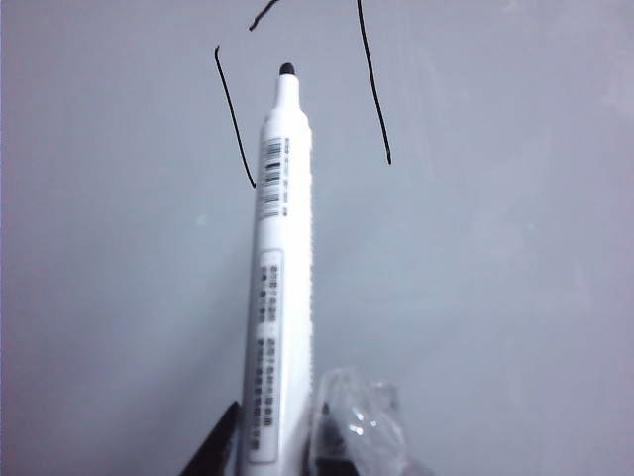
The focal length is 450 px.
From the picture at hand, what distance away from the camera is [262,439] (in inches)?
3.25

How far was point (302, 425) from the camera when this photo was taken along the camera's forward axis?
0.304 feet
